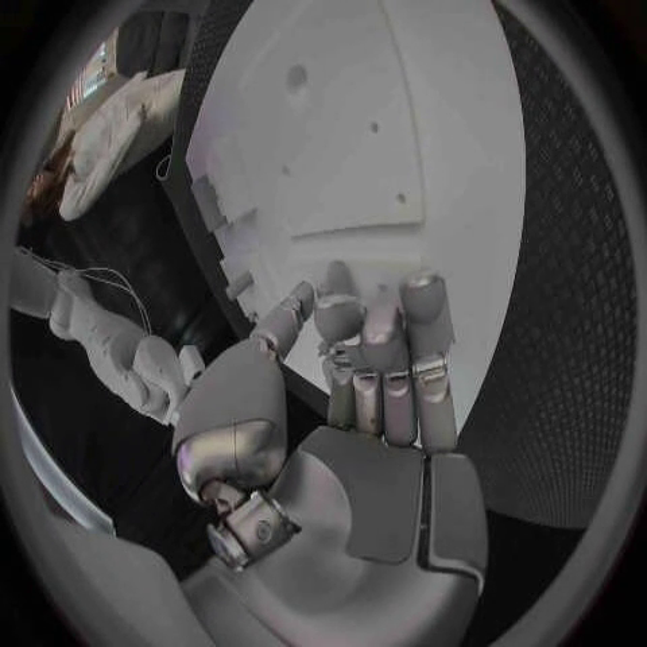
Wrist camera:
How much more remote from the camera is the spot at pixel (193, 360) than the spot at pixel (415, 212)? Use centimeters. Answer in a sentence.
Along the optical axis, the spot at pixel (193, 360) is offset behind the spot at pixel (415, 212) by 18 cm.
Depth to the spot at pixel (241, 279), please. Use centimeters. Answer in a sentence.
From where the picture was taken, the spot at pixel (241, 279) is about 21 cm away.
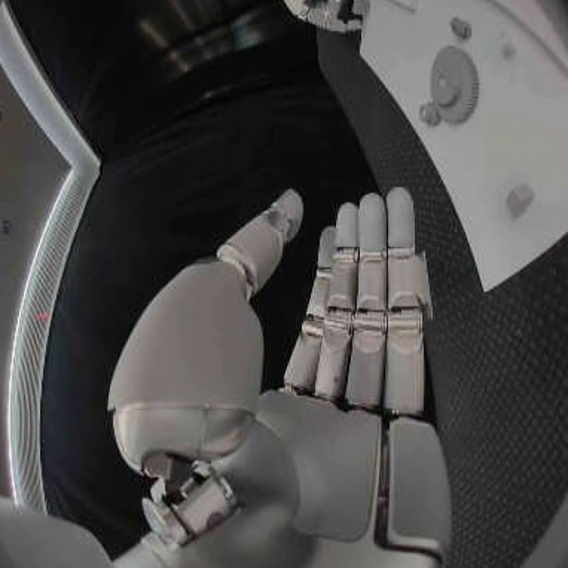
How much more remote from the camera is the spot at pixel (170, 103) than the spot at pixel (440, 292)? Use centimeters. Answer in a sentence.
Along the optical axis, the spot at pixel (170, 103) is offset behind the spot at pixel (440, 292) by 84 cm.
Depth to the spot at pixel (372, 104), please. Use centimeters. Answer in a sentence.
From where the picture was taken, the spot at pixel (372, 104) is about 30 cm away.
